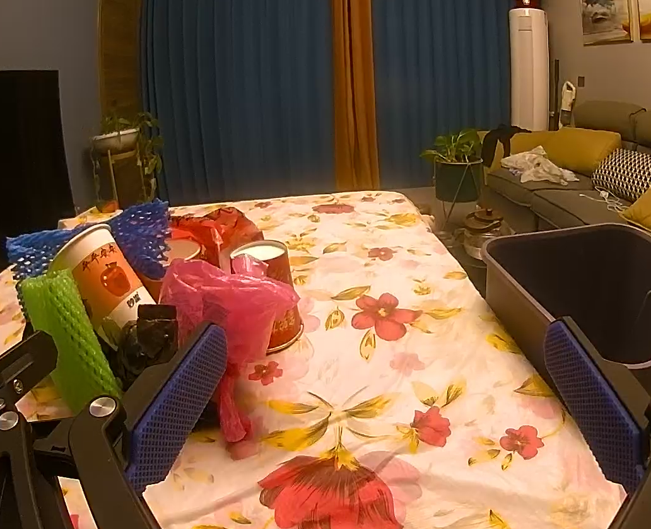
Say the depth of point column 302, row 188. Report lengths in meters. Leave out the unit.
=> 3.3
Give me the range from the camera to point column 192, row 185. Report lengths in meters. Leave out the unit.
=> 3.2
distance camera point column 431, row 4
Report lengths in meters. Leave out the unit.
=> 2.7
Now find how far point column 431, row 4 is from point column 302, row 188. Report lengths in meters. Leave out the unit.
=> 2.0
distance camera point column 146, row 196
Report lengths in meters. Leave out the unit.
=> 2.2
